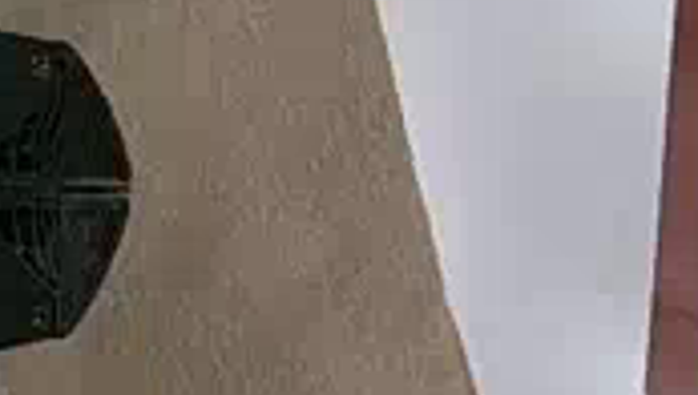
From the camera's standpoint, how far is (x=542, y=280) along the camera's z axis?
0.526 metres

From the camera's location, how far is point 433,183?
42.2 centimetres

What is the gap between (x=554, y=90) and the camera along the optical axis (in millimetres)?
471

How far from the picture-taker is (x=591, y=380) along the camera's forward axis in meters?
0.620

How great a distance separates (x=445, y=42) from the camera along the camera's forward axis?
1.301ft

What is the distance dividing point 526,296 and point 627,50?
0.160 meters

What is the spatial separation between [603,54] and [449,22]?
142mm

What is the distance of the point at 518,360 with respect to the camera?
535mm

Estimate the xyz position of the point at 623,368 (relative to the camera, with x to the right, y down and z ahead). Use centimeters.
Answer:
(21.1, 13.1, 65.6)

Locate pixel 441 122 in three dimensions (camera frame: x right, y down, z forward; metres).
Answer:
(0.045, -0.036, 0.413)

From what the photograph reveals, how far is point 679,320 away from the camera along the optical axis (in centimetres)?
337.9

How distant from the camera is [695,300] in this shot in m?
3.444

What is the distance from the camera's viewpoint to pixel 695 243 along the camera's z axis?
327.1cm

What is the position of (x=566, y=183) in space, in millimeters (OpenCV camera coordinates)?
(130, -9, 511)

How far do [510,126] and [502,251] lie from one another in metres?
0.074
